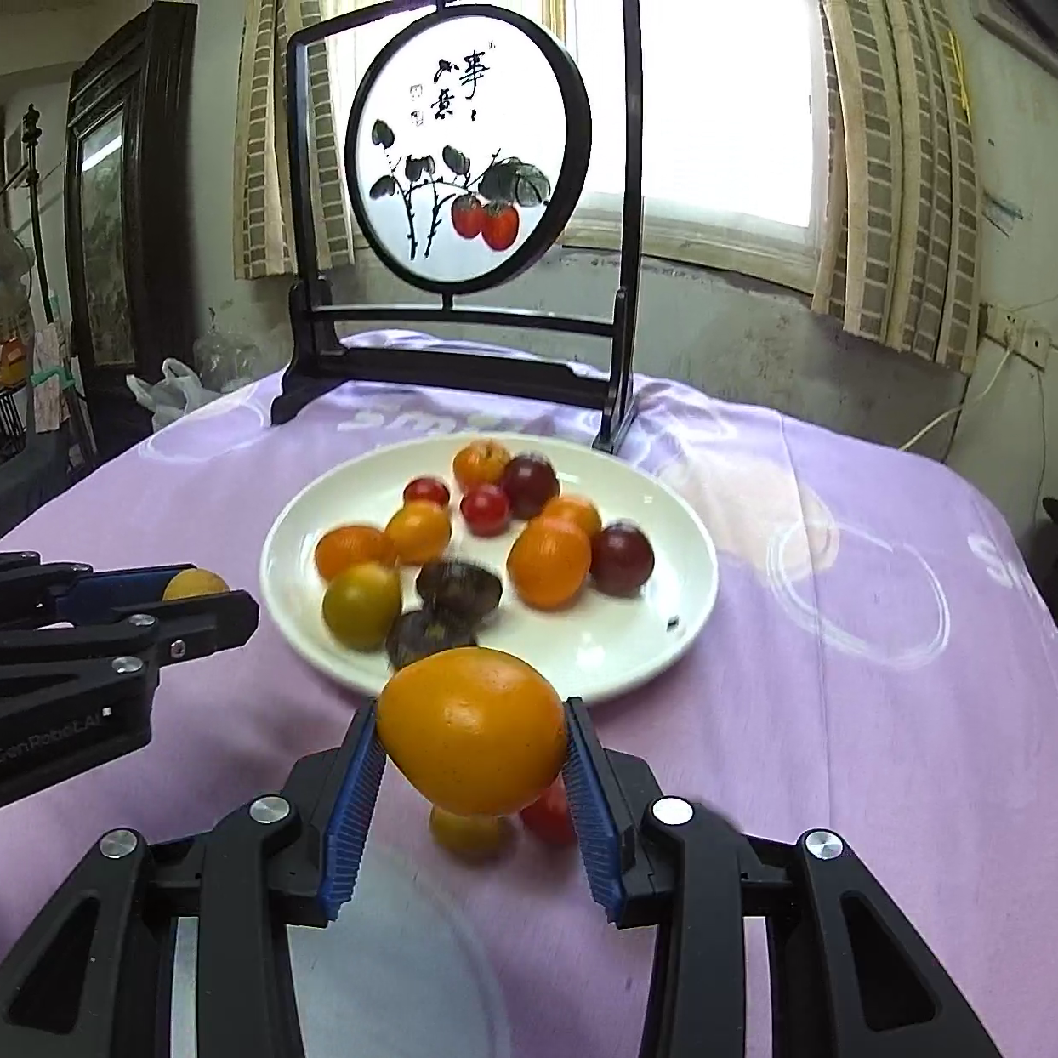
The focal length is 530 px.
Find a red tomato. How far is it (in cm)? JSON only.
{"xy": [486, 512], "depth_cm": 32.0}
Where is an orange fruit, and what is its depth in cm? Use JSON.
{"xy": [472, 723], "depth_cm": 9.6}
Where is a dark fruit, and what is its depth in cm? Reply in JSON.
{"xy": [623, 558], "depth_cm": 26.9}
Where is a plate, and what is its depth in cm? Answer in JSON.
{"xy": [595, 651], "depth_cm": 25.5}
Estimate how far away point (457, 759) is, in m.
0.095
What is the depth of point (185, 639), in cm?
12.7
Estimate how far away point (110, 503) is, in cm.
38.1
